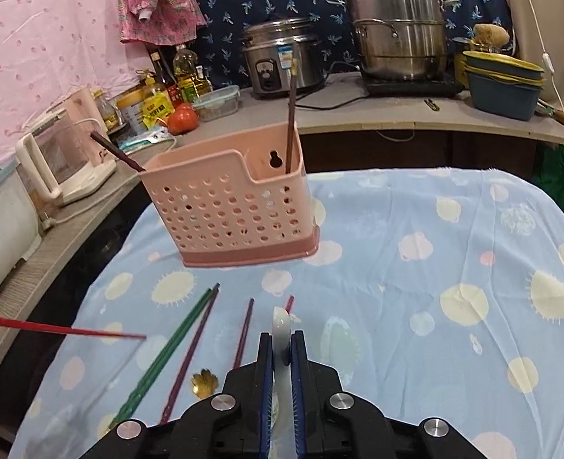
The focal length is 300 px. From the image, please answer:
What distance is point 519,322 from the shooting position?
21.0cm

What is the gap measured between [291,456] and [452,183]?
0.386 metres

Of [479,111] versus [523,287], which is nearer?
[523,287]

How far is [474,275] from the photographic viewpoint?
0.270 m

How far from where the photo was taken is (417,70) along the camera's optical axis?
0.682 meters

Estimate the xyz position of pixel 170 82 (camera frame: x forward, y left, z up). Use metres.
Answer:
(0.990, 0.406, 0.557)

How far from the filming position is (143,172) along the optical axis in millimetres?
321

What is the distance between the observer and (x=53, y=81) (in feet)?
2.182

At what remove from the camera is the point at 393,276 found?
0.300 metres

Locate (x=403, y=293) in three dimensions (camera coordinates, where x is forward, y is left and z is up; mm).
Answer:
(280, -121, -61)

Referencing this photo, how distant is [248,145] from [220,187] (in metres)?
0.068

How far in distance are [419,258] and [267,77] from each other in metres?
0.770

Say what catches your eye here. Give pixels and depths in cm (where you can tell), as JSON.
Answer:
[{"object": "gold spoon", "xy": [204, 382], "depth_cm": 24.6}, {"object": "white ceramic spoon", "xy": [281, 331]}]

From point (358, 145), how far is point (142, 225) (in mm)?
528

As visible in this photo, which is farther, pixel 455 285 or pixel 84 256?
pixel 84 256

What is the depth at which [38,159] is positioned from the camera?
502 mm

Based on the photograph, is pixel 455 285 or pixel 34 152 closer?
pixel 455 285

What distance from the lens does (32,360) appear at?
530 millimetres
